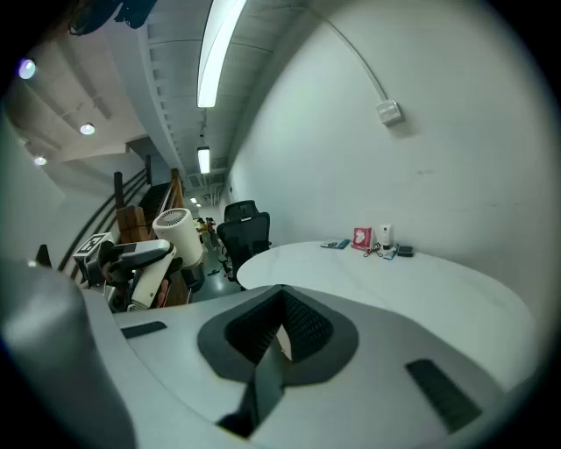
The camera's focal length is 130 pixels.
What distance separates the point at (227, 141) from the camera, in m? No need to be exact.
2.3 m

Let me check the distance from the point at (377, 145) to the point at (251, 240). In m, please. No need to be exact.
1.2 m

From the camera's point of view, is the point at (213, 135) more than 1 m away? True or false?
True

